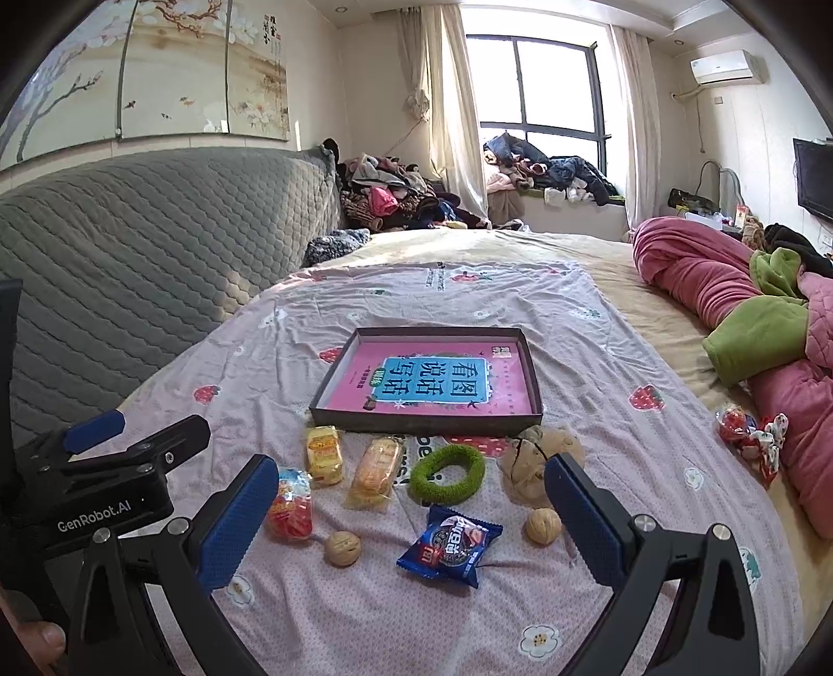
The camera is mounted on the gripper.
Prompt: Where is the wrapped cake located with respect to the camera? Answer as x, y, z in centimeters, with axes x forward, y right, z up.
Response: (31.7, -3.9, -11.1)

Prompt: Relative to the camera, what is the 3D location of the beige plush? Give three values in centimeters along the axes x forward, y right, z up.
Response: (28.5, 11.4, -10.2)

